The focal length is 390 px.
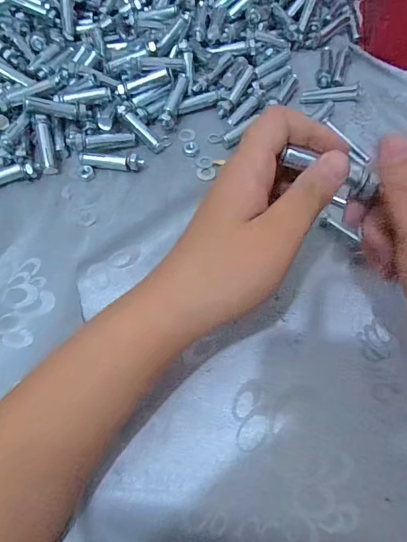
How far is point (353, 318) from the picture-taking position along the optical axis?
0.876 ft

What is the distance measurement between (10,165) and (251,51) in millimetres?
247

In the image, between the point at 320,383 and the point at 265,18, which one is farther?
the point at 265,18

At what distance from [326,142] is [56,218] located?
0.719ft

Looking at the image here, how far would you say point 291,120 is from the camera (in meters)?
0.186

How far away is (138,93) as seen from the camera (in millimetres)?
352

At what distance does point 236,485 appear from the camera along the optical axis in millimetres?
228

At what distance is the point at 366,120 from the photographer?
354 mm

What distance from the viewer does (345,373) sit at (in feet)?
0.819

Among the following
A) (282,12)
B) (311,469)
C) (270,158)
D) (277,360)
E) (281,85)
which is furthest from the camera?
(282,12)

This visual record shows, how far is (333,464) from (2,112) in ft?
1.173

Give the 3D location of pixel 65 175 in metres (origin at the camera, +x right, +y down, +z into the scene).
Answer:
(-0.117, -0.081, 0.327)

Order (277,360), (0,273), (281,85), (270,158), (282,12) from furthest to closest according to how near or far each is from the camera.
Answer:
(282,12) > (281,85) > (0,273) > (277,360) > (270,158)

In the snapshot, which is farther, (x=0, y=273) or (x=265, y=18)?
(x=265, y=18)

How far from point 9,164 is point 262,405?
27.7 centimetres

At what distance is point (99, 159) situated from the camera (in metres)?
0.329

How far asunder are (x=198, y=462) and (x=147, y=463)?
3.0 centimetres

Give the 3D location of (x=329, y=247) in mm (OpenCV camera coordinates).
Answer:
(93, -17, 287)

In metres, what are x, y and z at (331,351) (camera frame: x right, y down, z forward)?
(0.085, 0.053, 0.257)

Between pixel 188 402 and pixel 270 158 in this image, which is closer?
pixel 270 158

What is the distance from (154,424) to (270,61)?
34.3 centimetres

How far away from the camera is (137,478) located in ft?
0.740

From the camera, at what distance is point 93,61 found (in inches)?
14.15
